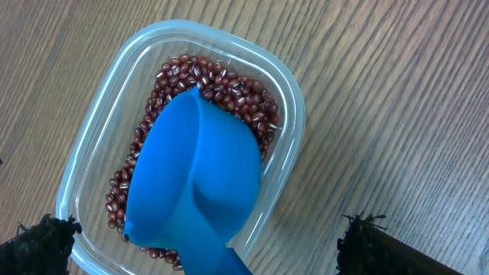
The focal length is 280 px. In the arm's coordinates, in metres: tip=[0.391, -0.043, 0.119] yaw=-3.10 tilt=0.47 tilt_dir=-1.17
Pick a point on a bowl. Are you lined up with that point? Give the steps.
Bowl: at (112, 260)
Going straight down, the gripper lands at: (225, 206)
Offset right in the picture ≈ -0.073 m
Offset up in the picture ≈ -0.043 m
Picture right, in the arm's axes = (cos(yaw), sin(yaw)) = (cos(-3.10), sin(-3.10)) = (-0.999, -0.042)
Picture up, in the arm's axes = (-sin(yaw), cos(yaw)) = (0.042, -0.999)
Move = offset right * picture right + offset up * picture up = -0.073 * (-0.999, -0.042) + (-0.043) * (0.042, -0.999) = (0.071, 0.046) m
New position = tip + move = (0.391, -0.043) + (0.071, 0.046) = (0.462, 0.003) m
Distance to move = sqrt(0.071^2 + 0.046^2) = 0.085 m
Lined up (within 0.02 m)? 0.085 >= 0.02, so no
